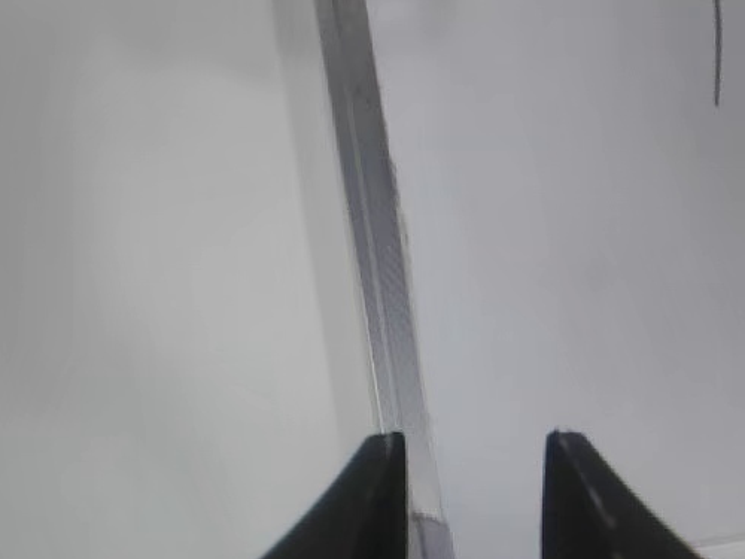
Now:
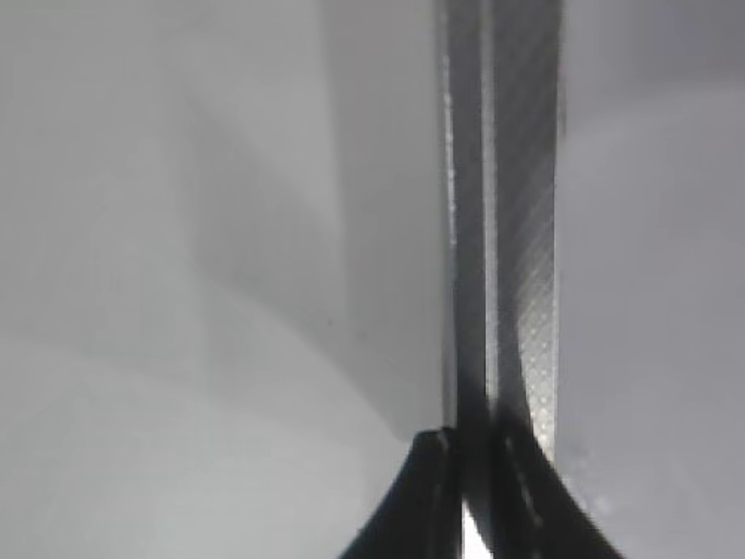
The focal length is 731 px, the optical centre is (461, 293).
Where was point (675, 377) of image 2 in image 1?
out of view
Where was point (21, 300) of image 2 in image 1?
out of view
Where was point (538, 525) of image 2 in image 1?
on the gripper
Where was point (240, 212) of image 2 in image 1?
out of view
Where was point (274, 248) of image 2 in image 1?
out of view
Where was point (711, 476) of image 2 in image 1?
out of view
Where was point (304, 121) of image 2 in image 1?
out of view
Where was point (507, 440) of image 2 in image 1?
on the gripper
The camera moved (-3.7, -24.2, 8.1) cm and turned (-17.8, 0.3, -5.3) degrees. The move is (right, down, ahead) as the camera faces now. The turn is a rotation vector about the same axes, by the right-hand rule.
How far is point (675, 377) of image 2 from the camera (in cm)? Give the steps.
Match in image 1: out of view, so can't triangulate
Depth ≈ 12.0 cm
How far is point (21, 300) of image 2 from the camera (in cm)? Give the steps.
Match in image 1: out of view, so can't triangulate
Depth ≈ 11.0 cm
